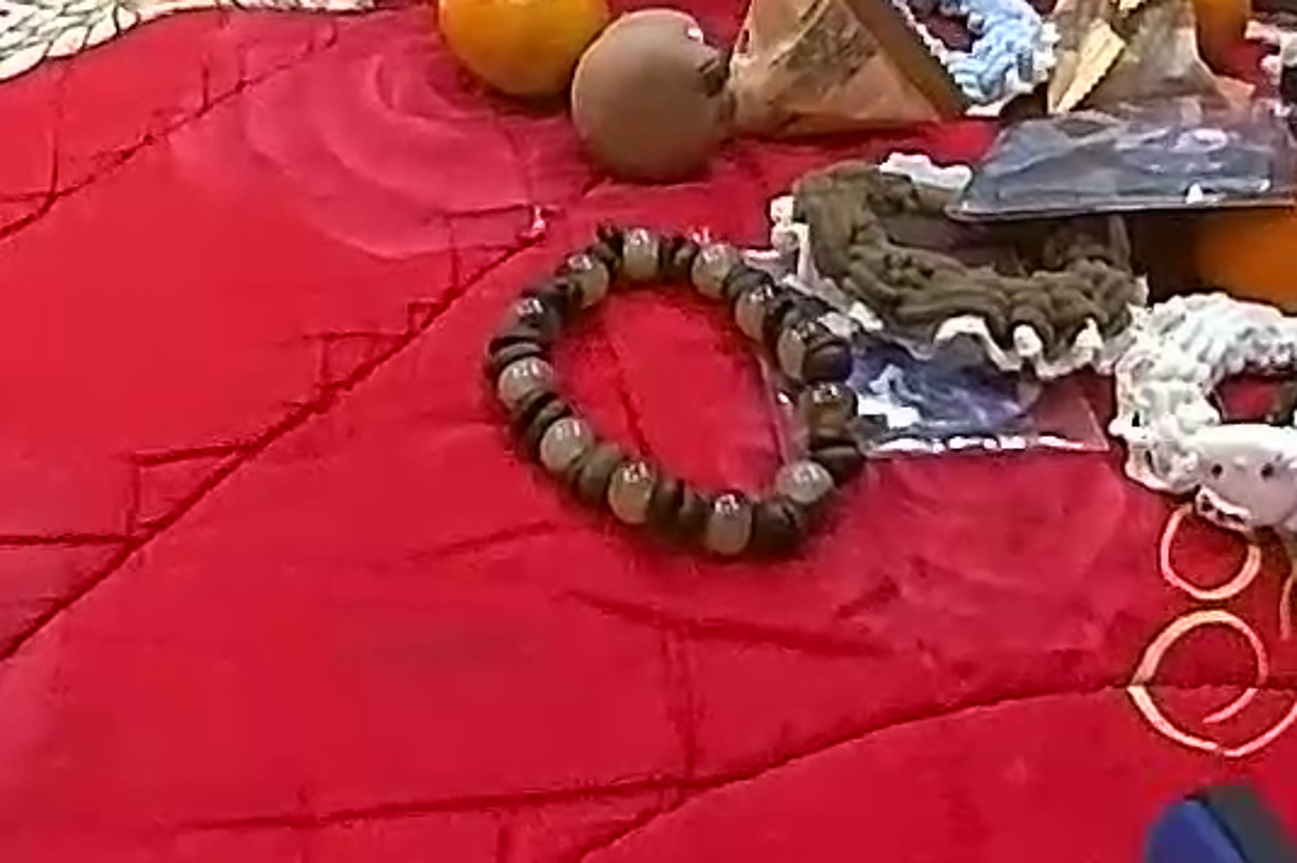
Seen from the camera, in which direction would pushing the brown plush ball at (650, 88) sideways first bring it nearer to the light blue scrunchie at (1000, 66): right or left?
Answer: Right.
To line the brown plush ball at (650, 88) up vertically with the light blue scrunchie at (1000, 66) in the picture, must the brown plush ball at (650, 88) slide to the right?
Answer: Yes.
